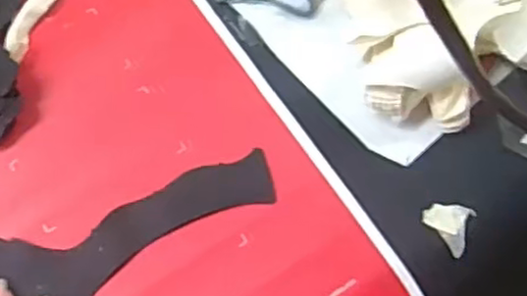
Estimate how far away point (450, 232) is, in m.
0.423
